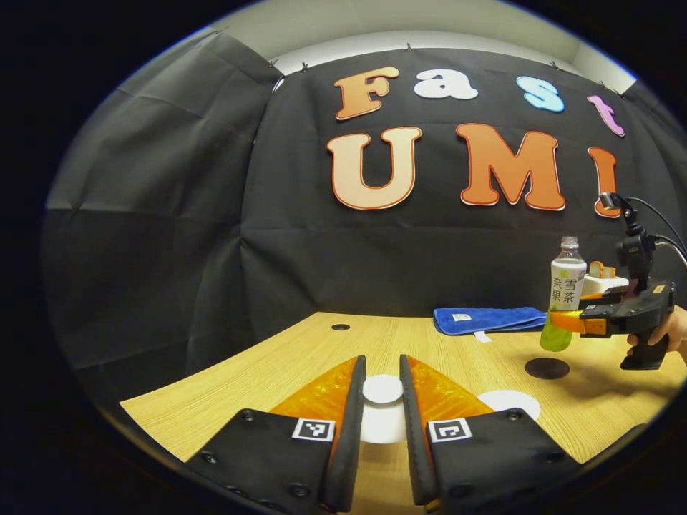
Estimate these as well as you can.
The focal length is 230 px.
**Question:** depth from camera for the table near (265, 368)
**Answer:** The camera is 0.384 m from the table near (265, 368).

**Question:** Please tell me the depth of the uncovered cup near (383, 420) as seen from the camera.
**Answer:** Close to 0.081 m.

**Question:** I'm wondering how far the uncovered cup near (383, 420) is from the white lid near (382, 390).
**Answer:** It's about 0.021 m.

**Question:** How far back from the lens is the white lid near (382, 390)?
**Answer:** I'd estimate 0.100 m.

